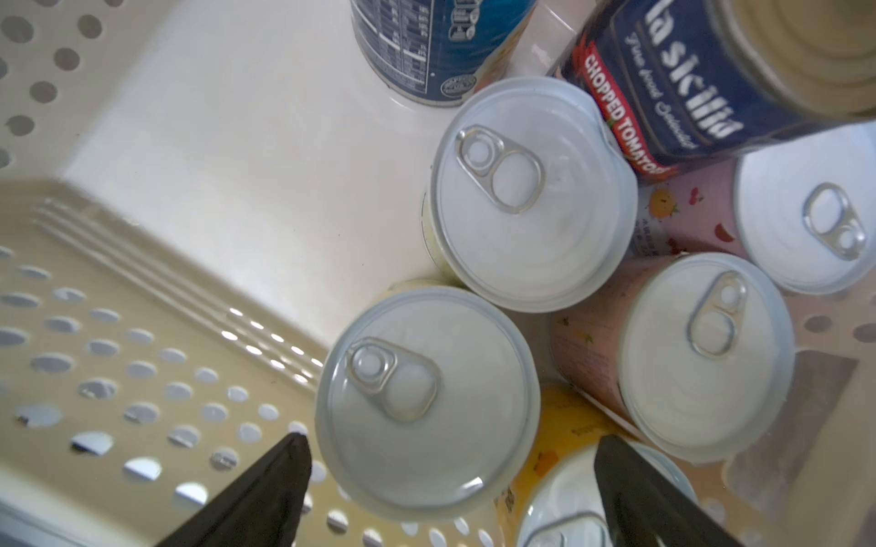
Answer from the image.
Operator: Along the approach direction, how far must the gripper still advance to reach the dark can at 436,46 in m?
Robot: Approximately 0.079 m
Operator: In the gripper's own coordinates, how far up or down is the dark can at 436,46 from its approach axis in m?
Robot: Up: 0.108 m
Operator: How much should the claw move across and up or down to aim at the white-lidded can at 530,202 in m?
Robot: Right: 0.029 m / up: 0.061 m
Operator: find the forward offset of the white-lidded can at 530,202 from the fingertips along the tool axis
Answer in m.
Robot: Approximately 0.046 m
